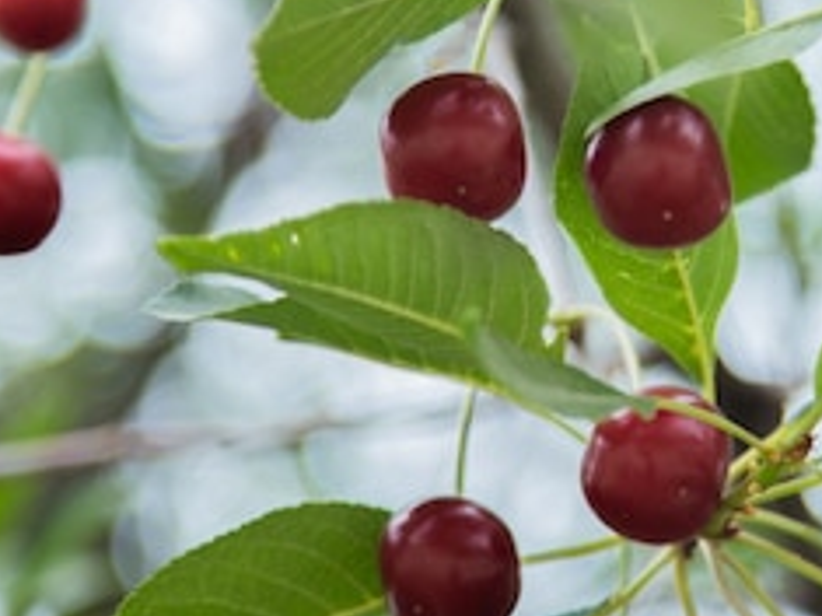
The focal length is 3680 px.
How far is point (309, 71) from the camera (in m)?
0.430
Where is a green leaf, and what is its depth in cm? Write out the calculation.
Location: (383, 285)
Edges: (162, 250), (547, 306)
Span in pixels = sqrt((547 - 162)^2 + (306 - 250)^2) = 389 px
True span: about 4.5 cm
Depth = focal length * true span / span in pixels = 3680 * 4.5 / 389 = 42.6 cm
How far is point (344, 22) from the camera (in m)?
0.430
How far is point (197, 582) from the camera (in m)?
0.446
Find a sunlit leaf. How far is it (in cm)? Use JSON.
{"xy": [232, 603], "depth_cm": 45.1}
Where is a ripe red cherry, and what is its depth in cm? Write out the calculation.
Location: (655, 470)
Edges: (589, 498), (729, 442)
Span in pixels = sqrt((729 - 589)^2 + (498 - 442)^2) = 151 px
True span: about 1.8 cm
Depth = focal length * true span / span in pixels = 3680 * 1.8 / 151 = 43.9 cm
